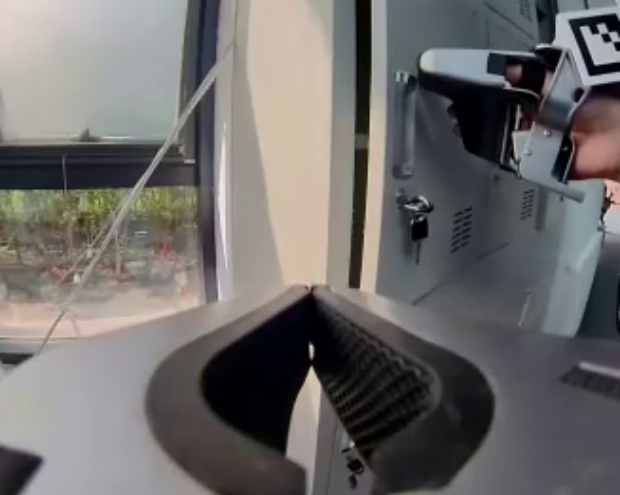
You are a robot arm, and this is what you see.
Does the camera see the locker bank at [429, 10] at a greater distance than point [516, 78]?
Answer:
yes
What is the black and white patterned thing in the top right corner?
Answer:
It is a square printed marker, like a fiducial tag.
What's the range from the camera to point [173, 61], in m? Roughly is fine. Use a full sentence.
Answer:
The depth of point [173, 61] is 0.78m.
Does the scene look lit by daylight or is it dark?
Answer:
Lit by daylight
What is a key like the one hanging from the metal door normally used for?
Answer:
Locking and unlocking
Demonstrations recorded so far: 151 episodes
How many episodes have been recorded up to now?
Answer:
So far 151 episodes have been recorded.
